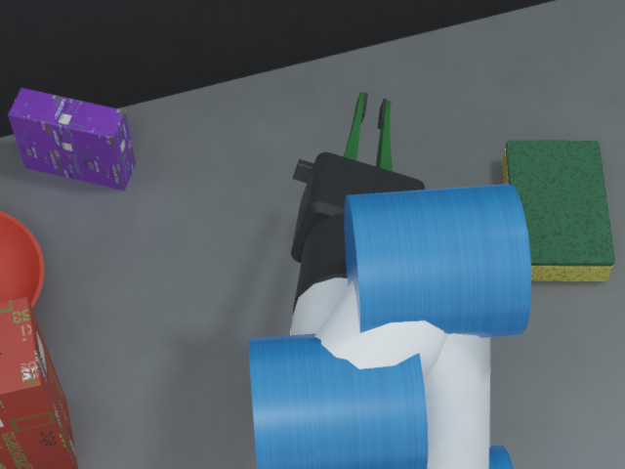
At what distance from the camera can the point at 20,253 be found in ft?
3.226

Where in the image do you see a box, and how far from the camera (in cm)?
(72, 139), 99.0 cm

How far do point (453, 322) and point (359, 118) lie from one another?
0.878 feet

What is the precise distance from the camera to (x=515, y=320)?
64.3 centimetres

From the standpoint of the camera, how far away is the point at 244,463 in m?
0.911

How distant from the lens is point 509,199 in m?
0.643

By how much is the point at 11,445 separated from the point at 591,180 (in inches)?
18.83

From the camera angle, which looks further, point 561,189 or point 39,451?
point 561,189

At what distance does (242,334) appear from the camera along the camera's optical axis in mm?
965

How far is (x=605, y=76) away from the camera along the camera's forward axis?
109.7 cm

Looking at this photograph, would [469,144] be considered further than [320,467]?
Yes

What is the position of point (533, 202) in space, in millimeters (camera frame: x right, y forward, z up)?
(169, 993, 24)

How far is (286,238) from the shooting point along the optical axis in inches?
39.77

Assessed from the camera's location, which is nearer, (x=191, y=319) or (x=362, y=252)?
(x=362, y=252)

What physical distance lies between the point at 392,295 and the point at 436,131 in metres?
0.457

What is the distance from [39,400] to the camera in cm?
78.9

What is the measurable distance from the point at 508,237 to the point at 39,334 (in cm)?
34.3

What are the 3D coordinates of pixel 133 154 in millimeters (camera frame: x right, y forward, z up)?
(-143, 1034, 64)
